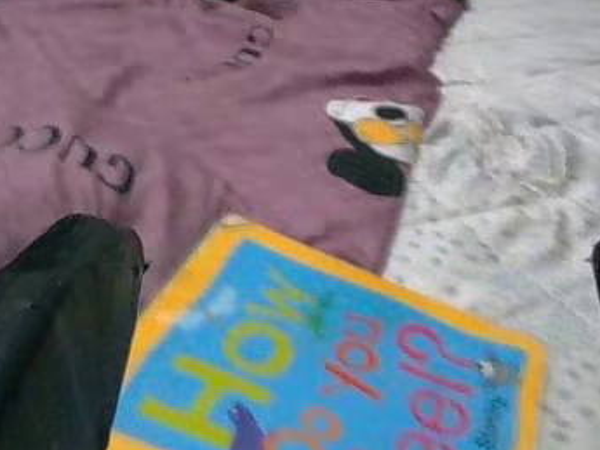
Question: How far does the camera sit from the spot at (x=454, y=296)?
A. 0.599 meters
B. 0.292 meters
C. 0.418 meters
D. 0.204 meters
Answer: C. 0.418 meters

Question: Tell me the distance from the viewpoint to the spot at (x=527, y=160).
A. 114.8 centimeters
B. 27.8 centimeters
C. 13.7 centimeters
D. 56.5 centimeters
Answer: D. 56.5 centimeters

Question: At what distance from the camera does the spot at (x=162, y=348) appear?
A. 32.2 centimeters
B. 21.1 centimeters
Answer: A. 32.2 centimeters

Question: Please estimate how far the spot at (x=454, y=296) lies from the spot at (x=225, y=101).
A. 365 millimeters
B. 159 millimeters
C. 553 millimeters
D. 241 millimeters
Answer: D. 241 millimeters

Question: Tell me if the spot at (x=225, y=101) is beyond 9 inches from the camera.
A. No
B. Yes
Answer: B. Yes

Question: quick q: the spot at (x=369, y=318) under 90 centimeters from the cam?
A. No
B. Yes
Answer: B. Yes

